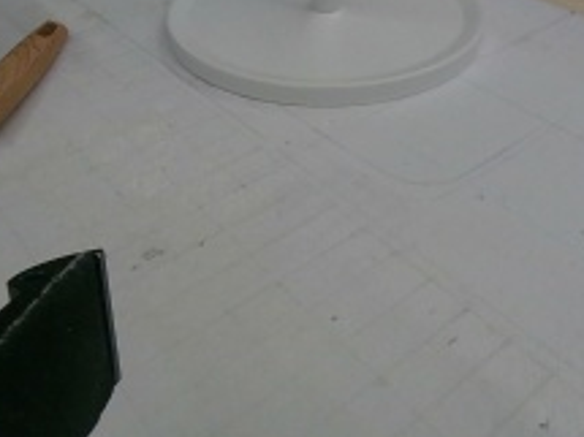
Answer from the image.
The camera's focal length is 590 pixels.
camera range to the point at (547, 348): 20.4 cm
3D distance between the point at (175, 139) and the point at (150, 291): 10.3 cm
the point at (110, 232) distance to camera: 26.0 cm
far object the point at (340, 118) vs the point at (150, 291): the point at (340, 118)
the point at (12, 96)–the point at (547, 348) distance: 29.0 cm
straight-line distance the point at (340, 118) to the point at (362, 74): 3.2 cm
